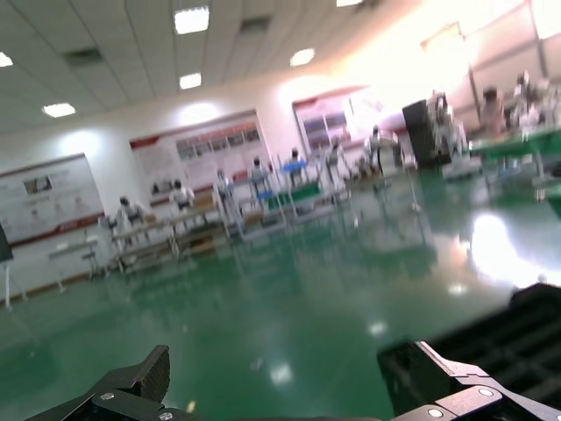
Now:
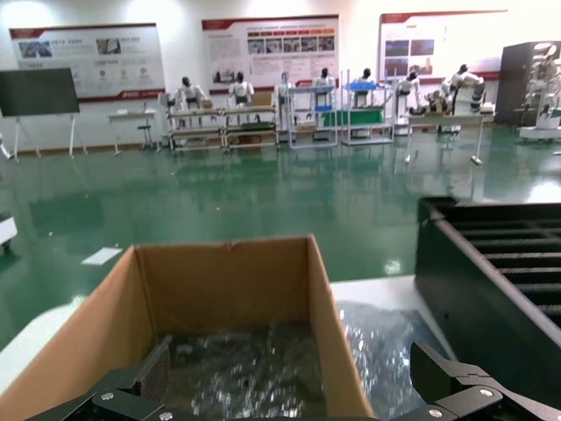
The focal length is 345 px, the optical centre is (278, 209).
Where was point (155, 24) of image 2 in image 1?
[84, 154]
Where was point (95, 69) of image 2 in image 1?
[26, 210]
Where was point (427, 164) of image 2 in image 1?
[374, 221]
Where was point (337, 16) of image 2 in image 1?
[254, 111]
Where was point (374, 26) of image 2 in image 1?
[289, 112]
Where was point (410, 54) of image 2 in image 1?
[328, 128]
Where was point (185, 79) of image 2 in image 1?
[123, 199]
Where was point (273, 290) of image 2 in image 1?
out of view
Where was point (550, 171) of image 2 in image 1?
[480, 203]
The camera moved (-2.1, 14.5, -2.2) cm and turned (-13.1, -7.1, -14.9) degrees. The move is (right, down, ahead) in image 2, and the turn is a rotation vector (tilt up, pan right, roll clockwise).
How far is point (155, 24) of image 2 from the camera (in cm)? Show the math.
In image 1: (84, 154)
Lens distortion: small
With the camera's turn undone = (84, 154) rotated by (13.1, 7.1, 14.9) degrees = (155, 30)
Shift in y = 30 - 24 = 6 px, too small to triangulate
Depth by eye ~ 609.5 cm
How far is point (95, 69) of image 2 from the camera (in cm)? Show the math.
In image 1: (26, 210)
Lens distortion: small
With the camera's turn undone = (26, 210) rotated by (13.1, 7.1, 14.9) degrees = (94, 75)
Shift in y = 75 - 69 = 6 px, too small to triangulate
Depth by eye ~ 626.7 cm
